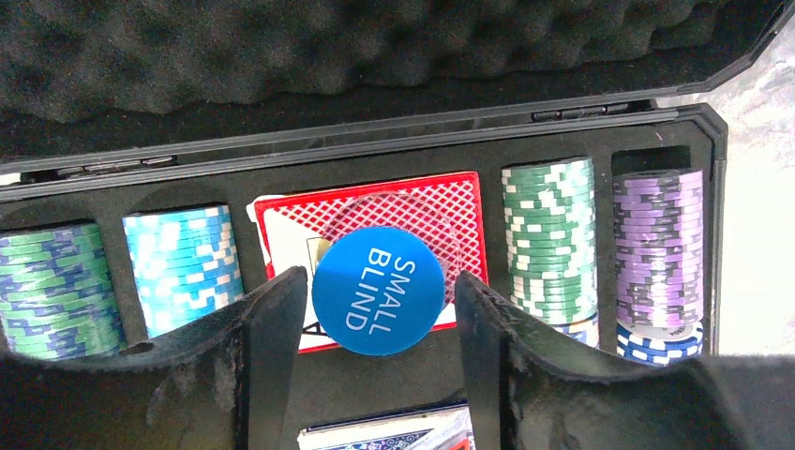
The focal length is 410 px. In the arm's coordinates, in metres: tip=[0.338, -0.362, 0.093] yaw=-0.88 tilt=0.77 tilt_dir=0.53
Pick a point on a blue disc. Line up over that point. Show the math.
Blue disc: at (379, 277)
Spot straight below the gripper: (379, 274)
Gap right in the picture ≈ -0.001 m
Gap up in the picture ≈ -0.001 m
Picture right, in the arm's axes = (cos(yaw), sin(yaw)) = (cos(-0.88), sin(-0.88)) = (0.637, -0.771)
Picture up, in the arm's axes = (-sin(yaw), cos(yaw)) = (0.771, 0.637)
Move = gap right · picture right + gap up · picture up = -0.001 · (0.637, -0.771) + (-0.001) · (0.771, 0.637) = (-0.001, 0.000) m
Goal = tip + move = (0.338, -0.362) + (-0.001, 0.000) = (0.337, -0.362) m
Distance to move = √((-0.001)² + 0.000²) = 0.001 m
Lined up before the move (within 0.02 m)? 0.001 < 0.02, so yes
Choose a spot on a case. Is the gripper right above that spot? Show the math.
Case: at (232, 102)
Spot straight below the gripper: (379, 274)
Gap right in the picture ≈ -0.056 m
Gap up in the picture ≈ 0.064 m
Picture right, in the arm's axes = (cos(yaw), sin(yaw)) = (cos(-0.88), sin(-0.88)) = (0.637, -0.771)
Picture up, in the arm's axes = (-sin(yaw), cos(yaw)) = (0.771, 0.637)
Move = gap right · picture right + gap up · picture up = -0.056 · (0.637, -0.771) + 0.064 · (0.771, 0.637) = (0.014, 0.084) m
Goal = tip + move = (0.338, -0.362) + (0.014, 0.084) = (0.352, -0.278) m
Distance to move = √(0.014² + 0.084²) = 0.085 m
Lined up (within 0.02 m)? 0.085 ≥ 0.02, so no
